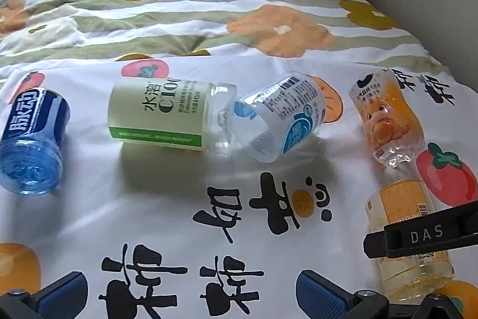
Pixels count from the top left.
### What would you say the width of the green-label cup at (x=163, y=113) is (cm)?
about 6 cm

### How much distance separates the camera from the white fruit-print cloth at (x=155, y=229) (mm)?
about 258 mm

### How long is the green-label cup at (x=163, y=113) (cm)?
about 10 cm

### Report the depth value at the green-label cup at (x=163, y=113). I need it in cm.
about 26 cm

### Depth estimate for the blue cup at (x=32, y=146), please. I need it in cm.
about 24 cm

